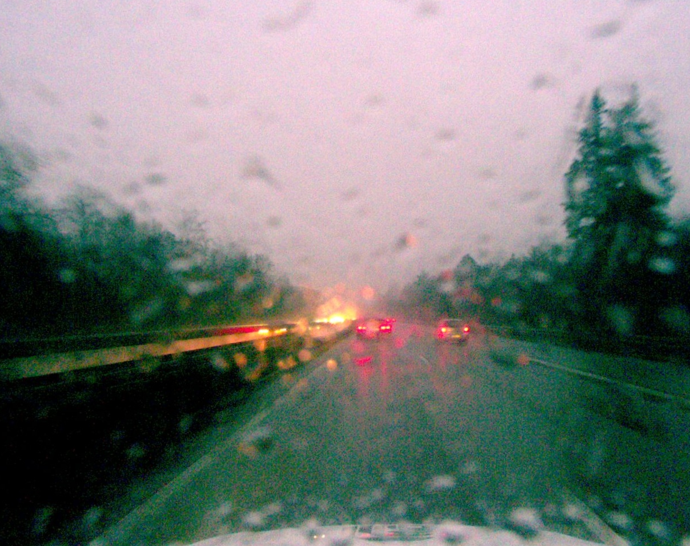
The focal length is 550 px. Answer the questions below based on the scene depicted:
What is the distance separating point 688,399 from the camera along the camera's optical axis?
936 centimetres

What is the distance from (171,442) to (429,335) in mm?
23327

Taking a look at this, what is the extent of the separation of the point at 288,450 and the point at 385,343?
20.9m

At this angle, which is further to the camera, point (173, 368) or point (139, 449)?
point (173, 368)

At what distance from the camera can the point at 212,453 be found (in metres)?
6.31

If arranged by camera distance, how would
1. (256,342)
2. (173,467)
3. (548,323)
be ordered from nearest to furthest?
(173,467) → (256,342) → (548,323)

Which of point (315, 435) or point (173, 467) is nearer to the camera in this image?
point (173, 467)

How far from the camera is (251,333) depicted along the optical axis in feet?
60.6

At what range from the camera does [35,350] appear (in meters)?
6.63

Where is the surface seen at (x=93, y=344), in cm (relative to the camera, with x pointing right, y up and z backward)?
(-350, -100, -792)

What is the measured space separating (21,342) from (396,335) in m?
21.8

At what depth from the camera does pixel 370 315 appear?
90.2ft

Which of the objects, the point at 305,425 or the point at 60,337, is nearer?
the point at 60,337

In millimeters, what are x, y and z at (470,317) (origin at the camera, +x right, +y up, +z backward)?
(6698, -2302, -29122)

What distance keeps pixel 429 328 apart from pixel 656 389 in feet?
62.1

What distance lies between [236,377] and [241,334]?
217 inches

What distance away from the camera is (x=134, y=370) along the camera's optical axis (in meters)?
8.92

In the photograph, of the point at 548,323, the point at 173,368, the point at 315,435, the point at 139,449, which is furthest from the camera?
the point at 548,323

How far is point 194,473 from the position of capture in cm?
562

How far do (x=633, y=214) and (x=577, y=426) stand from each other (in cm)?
6374

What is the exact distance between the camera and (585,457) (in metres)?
5.64

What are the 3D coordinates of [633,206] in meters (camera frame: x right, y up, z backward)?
(33.12, 7.49, -62.43)

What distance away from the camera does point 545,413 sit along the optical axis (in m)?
8.27
